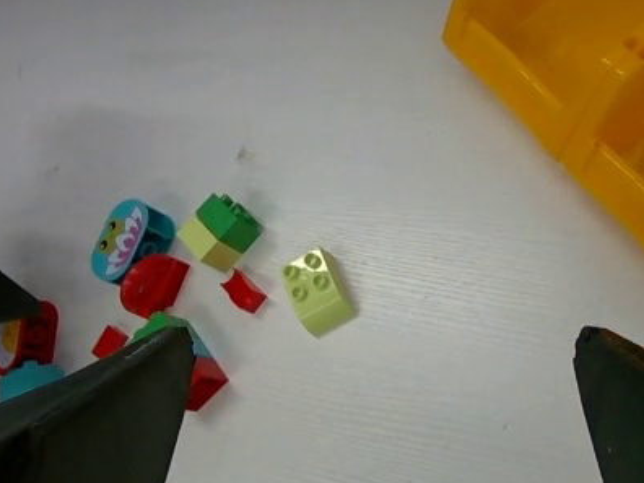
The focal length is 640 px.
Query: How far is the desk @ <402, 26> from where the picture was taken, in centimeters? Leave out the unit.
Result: 46.5
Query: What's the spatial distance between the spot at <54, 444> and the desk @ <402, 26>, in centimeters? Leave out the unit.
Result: 42.6
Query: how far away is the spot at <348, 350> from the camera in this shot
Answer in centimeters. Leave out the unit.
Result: 40.4
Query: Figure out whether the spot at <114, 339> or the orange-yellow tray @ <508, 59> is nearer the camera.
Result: orange-yellow tray @ <508, 59>
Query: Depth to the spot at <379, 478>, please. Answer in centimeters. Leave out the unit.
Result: 37.0
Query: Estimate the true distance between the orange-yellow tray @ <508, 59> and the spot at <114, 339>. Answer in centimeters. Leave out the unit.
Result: 33.3
